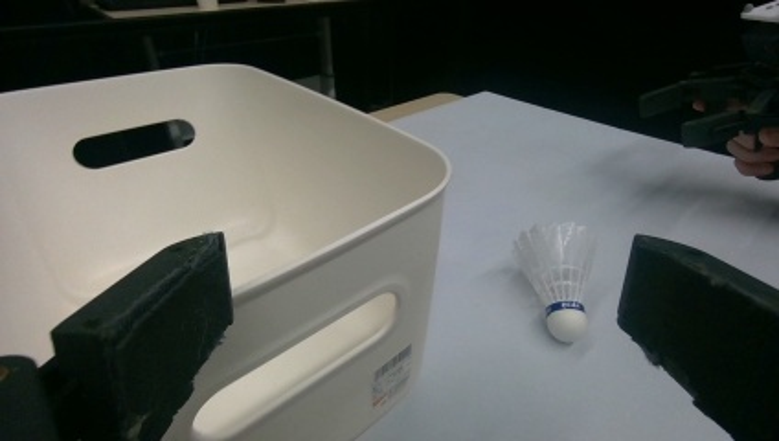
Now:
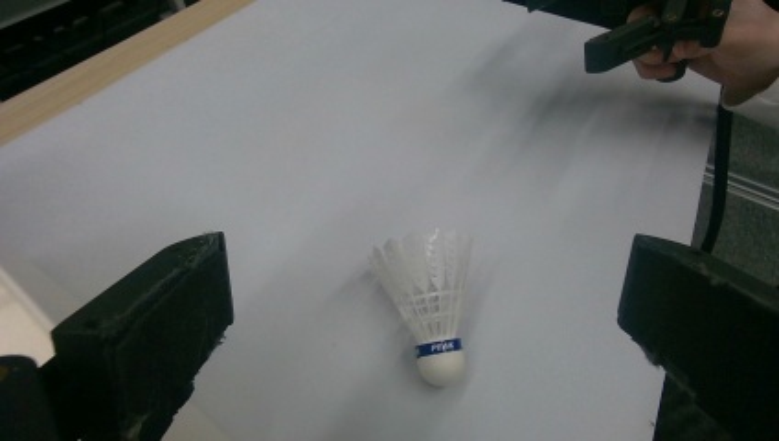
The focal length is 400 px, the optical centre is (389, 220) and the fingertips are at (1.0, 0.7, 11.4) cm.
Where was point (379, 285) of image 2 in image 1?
[516, 275]
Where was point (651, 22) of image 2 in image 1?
[738, 114]
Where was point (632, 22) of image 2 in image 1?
[722, 112]
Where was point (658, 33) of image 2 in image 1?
[743, 122]
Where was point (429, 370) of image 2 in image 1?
[554, 325]
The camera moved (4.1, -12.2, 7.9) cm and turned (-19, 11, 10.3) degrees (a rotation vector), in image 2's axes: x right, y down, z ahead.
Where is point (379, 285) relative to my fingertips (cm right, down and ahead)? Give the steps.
Match in image 1: (516, 275)
Lens distortion: small
Without the rotation = (516, 275) rotated by (19, -11, -10.3) degrees = (432, 125)
Shift in y = 125 - 285 = -160 px
Pixels from centre = 125 - 220 = -95 px
Depth = (focal length * move down - pixels from centre * move ahead) / shift = (400 * (-12.2) - (-95) * 7.9) / (-160) = (-4880 - (-750.5)) / (-160) = -4129.5 / (-160) = 25.8 cm
Right of the camera = (x - centre x) * depth / focal length = (379 - 389) * 25.8 / 400 = -0.6 cm
Down from the camera = (y - centre y) * depth / focal length = (285 - 220) * 25.8 / 400 = 4.2 cm
From the fingertips = (right, down, depth) - fingertips = (-0.6, 4.2, 25.8) - (1.0, 0.7, 11.4) = (-1.6, 3.5, 14.4) cm
Between the fingers? no
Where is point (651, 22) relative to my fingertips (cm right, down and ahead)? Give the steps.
Match in image 1: (738, 114)
Lens distortion: small
Without the rotation = (738, 114) rotated by (19, -11, -10.3) degrees = (631, -80)
Shift in y = -80 - 22 = -102 px
Pixels from centre = -80 - 220 = -300 px
Depth = (focal length * move down - pixels from centre * move ahead) / shift = (400 * (-12.2) - (-300) * 7.9) / (-102) = (-4880 - (-2370)) / (-102) = -2510 / (-102) = 24.6 cm
Right of the camera ≈ 16.3 cm
Down from the camera ≈ -12.3 cm
From the fingertips = (right, down, depth) - fingertips = (16.3, -12.3, 24.6) - (1.0, 0.7, 11.4) = (15.3, -13.0, 13.2) cm
Between the fingers? no
